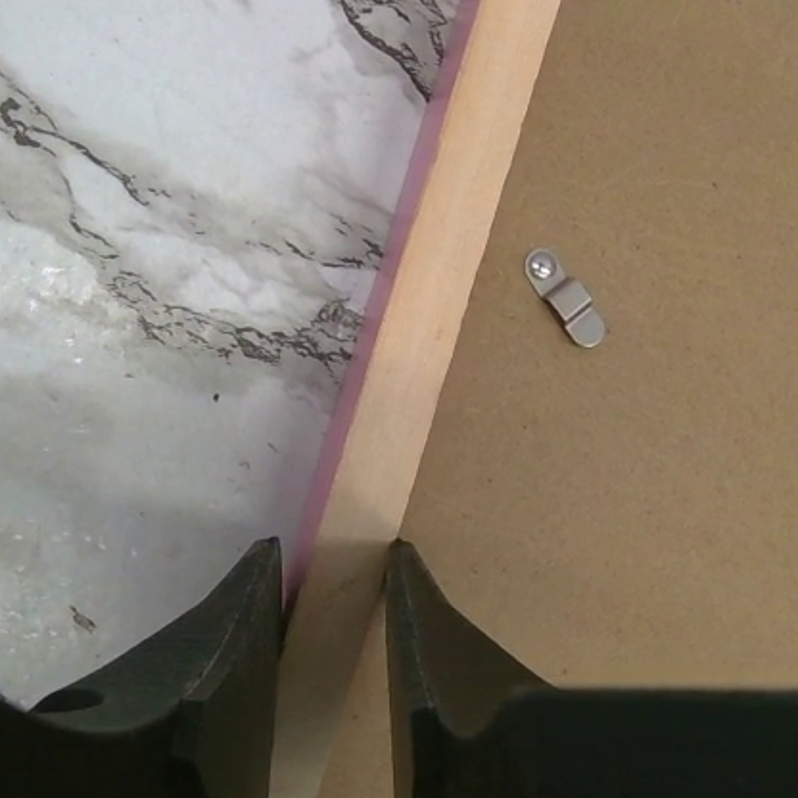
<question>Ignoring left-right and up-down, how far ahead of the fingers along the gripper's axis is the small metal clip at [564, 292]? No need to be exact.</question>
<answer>2 inches</answer>
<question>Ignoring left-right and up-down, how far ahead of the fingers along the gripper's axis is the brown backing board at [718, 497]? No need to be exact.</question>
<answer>1 inch</answer>
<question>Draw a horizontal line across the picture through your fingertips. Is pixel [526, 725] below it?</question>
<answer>Yes</answer>
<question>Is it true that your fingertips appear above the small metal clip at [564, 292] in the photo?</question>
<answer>No</answer>
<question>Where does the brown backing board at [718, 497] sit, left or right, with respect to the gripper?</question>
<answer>Right</answer>
